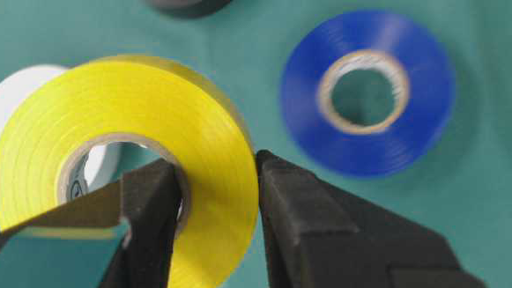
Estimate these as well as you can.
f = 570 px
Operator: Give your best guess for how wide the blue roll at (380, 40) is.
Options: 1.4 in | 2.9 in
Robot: 2.9 in
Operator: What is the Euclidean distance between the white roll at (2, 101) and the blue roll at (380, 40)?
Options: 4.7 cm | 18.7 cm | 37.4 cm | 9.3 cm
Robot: 18.7 cm
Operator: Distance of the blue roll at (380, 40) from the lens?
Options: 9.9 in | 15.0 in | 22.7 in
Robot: 9.9 in
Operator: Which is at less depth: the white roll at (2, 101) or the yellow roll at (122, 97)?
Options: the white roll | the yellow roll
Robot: the yellow roll
